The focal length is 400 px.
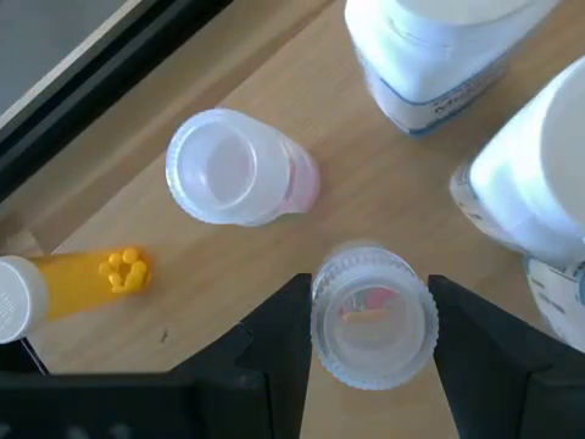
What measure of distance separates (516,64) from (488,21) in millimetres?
90

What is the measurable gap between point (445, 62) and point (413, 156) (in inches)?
2.80

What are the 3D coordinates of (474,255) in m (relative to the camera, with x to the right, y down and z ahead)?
(0.073, 0.015, 0.152)

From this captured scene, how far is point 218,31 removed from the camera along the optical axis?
0.22 m

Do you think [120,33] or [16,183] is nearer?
[120,33]

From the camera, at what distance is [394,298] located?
0.09 metres

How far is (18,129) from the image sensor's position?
9.54 inches

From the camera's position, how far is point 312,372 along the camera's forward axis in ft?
0.60

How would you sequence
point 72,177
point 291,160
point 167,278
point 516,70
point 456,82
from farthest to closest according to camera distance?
point 72,177
point 167,278
point 516,70
point 291,160
point 456,82

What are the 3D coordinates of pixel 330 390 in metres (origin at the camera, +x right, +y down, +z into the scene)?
(0.018, 0.080, 0.182)

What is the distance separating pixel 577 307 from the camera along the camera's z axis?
0.321 ft

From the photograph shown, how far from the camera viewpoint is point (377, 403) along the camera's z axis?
0.18m

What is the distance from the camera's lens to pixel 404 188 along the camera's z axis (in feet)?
0.52

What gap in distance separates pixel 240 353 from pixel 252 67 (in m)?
0.18

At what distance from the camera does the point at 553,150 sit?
0.221 feet

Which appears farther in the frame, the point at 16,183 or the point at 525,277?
the point at 16,183

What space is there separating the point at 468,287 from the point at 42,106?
0.24 metres

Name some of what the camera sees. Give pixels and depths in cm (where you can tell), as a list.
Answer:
- orange bottle (56, 287): 14.2 cm
- small clear bottle (372, 314)
